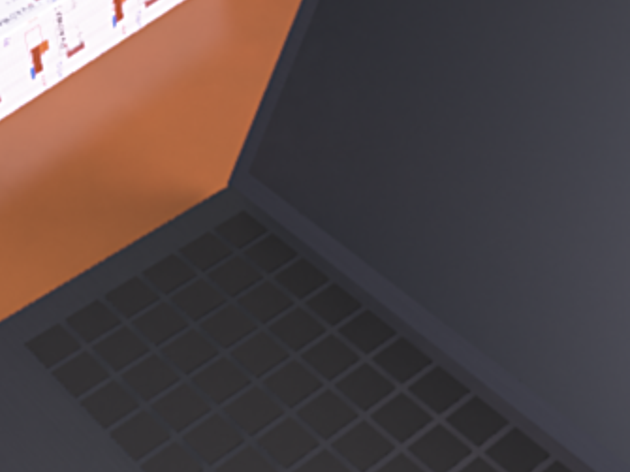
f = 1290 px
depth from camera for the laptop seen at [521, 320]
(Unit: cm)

47.0

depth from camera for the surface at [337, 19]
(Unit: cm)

51.9

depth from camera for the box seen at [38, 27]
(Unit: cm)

60.4

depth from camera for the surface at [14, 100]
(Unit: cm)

61.4

